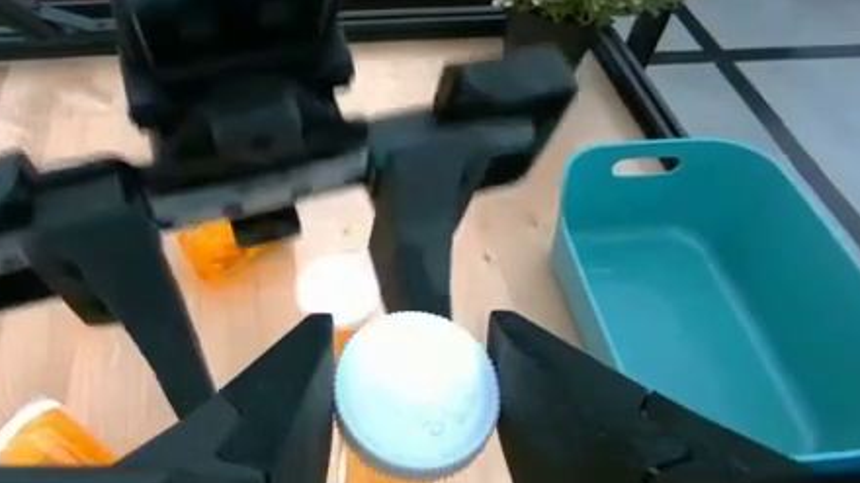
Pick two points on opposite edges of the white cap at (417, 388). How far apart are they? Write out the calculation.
Real size ≈ 2.5 cm
Endpoints: (417, 313), (417, 480)
Size in the image = 480 - 313 = 167 px
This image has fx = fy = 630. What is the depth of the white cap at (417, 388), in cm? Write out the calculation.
Distance from the camera = focal length × real size / size in the image = 630 × 2.5 / 167 = 9.4 cm
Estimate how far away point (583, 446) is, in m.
0.070
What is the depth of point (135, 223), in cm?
14.8
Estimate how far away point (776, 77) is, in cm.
200.3
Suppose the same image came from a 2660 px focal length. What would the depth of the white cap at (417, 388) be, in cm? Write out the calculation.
Distance from the camera = focal length × real size / size in the image = 2660 × 2.5 / 167 = 39.8 cm
